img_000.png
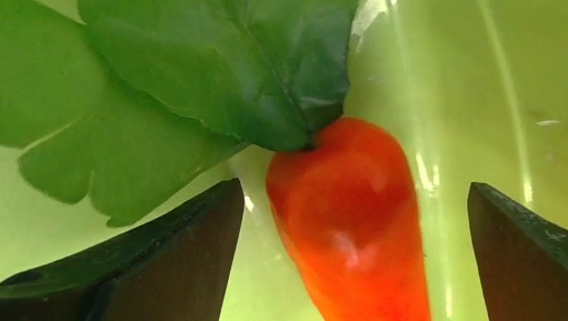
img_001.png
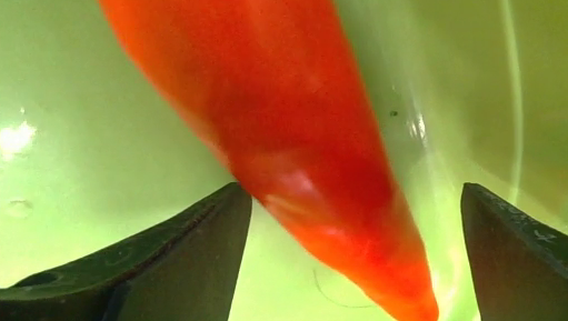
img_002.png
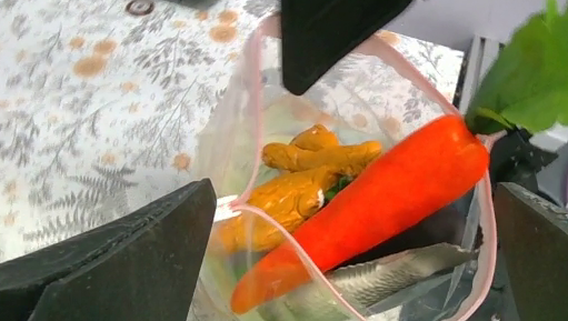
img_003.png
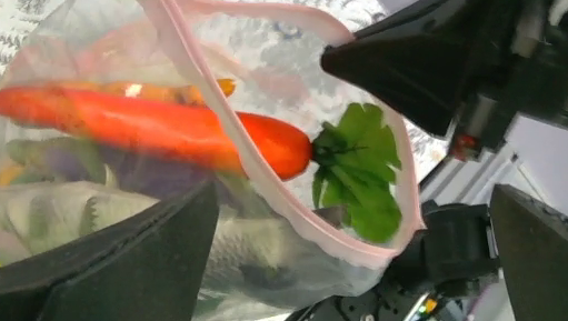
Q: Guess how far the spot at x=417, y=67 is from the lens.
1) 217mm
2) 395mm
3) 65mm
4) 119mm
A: 1
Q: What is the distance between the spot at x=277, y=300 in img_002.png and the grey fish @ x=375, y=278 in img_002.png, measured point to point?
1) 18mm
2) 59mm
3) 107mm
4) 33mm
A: 2
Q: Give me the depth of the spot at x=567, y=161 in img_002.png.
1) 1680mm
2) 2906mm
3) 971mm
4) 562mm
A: 4
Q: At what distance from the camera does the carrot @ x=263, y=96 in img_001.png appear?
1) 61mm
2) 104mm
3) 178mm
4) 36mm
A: 2
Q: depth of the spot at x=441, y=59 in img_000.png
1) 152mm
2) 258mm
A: 1
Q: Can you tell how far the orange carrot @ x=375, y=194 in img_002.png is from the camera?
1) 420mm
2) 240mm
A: 2
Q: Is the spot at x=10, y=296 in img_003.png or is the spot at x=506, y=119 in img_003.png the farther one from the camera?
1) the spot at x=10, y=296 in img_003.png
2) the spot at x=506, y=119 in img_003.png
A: 2
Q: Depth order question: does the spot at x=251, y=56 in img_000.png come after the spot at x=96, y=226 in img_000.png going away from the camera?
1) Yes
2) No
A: 2
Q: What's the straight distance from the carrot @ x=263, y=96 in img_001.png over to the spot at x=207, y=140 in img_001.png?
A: 21mm
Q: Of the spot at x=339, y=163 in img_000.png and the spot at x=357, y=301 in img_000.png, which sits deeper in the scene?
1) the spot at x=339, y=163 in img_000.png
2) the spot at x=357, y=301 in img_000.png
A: 2
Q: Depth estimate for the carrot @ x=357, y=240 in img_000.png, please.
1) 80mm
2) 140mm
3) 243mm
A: 2
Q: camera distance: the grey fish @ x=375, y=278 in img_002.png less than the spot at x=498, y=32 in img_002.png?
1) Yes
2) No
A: 1
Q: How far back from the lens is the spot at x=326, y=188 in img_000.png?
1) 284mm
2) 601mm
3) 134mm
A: 3
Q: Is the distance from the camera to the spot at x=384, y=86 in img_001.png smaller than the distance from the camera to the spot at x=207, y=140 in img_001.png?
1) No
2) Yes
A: 1
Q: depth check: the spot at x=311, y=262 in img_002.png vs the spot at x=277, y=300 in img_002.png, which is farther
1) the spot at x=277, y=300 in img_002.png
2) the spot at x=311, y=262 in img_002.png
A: 1
